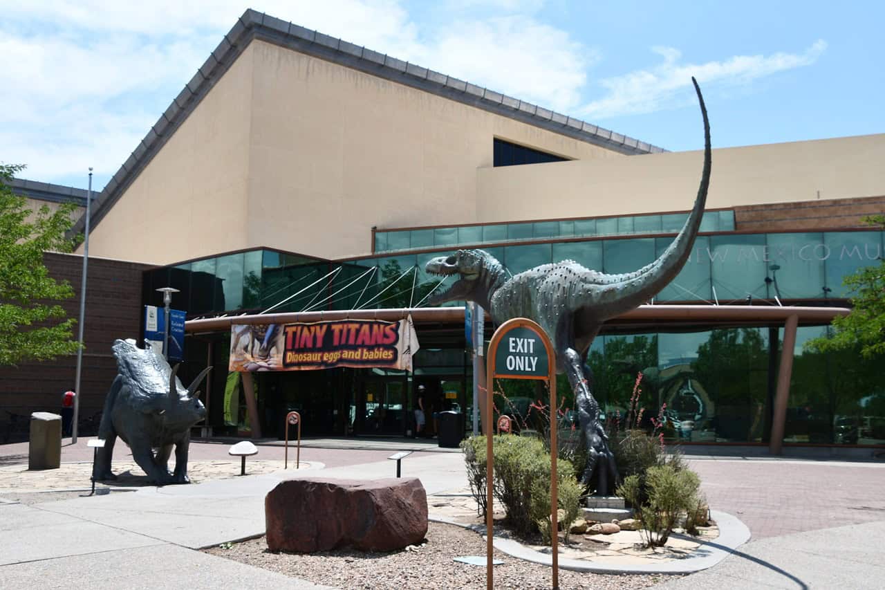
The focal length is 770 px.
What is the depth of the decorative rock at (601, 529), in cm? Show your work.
Edge pixels: (587, 528), (620, 528)
Actual size: about 34.5 cm
Size in the image = 620 - 587 = 33 px
Distance = focal length * actual size / size in the image = 770 * 34.5 / 33 = 805.0 cm
